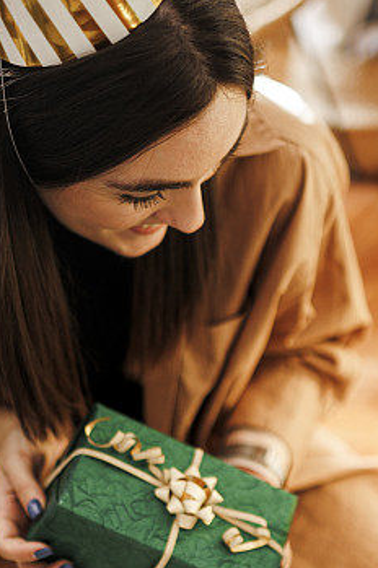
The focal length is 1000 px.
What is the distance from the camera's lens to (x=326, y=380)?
137 cm

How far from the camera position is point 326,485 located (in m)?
1.39

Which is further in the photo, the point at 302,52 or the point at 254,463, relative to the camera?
the point at 302,52

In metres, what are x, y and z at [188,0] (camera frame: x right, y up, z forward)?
(0.00, 0.24, 0.89)

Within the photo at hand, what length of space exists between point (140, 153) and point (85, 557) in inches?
16.5

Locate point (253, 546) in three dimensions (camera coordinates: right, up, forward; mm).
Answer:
(63, -262, 979)

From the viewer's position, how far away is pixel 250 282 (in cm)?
127

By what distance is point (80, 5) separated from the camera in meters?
0.83

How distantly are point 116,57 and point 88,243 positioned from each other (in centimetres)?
38

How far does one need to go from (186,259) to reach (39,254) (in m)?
0.19

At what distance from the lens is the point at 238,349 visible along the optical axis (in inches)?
50.1

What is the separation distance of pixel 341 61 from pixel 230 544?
72.3 inches

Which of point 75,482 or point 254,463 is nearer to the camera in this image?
point 75,482

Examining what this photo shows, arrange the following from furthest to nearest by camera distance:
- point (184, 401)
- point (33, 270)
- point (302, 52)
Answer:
1. point (302, 52)
2. point (184, 401)
3. point (33, 270)

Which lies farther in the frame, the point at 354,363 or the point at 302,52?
the point at 302,52

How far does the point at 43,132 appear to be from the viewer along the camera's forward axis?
3.00 feet

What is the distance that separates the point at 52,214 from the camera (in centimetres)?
107

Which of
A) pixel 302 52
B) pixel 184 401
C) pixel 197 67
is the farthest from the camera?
pixel 302 52

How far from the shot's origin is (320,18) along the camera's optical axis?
8.87 feet

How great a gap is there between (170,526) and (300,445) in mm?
370

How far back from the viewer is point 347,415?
1884 millimetres

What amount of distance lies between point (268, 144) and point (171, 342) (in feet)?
0.86

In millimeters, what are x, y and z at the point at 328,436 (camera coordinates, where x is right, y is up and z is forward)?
(210, -231, 1493)
